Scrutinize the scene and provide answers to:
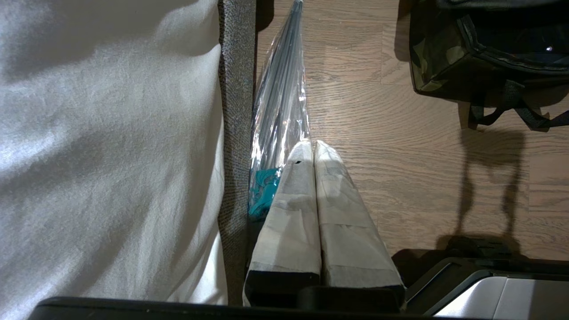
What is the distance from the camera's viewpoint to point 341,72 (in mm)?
610

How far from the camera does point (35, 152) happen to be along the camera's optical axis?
8.4 centimetres

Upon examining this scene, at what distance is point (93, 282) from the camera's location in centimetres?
10.7

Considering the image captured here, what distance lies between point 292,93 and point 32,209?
537 mm

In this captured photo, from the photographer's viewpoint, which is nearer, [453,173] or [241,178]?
[241,178]

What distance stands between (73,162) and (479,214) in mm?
696

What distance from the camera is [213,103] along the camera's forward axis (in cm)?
23.2

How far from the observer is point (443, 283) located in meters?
0.368

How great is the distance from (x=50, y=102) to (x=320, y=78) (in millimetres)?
567

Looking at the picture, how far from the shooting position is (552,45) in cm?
42.3

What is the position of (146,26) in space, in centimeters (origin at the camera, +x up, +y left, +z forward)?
(7.0, 7.1, 14.7)

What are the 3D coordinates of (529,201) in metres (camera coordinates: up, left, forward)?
(-0.077, -0.509, 0.591)

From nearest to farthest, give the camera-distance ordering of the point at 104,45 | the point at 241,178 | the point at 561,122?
the point at 104,45
the point at 241,178
the point at 561,122

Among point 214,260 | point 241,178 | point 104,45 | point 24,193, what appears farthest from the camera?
point 241,178

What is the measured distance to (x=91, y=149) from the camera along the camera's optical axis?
0.104 m

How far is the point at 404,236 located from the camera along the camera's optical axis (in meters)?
0.595

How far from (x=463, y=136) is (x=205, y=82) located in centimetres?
58.0

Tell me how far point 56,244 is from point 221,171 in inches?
6.55

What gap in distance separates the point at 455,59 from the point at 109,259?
1.710ft

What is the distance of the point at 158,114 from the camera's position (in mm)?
150

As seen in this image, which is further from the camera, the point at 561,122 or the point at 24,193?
the point at 561,122

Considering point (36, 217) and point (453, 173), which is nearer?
point (36, 217)

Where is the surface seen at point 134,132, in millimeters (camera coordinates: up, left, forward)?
(14, 67, 128)
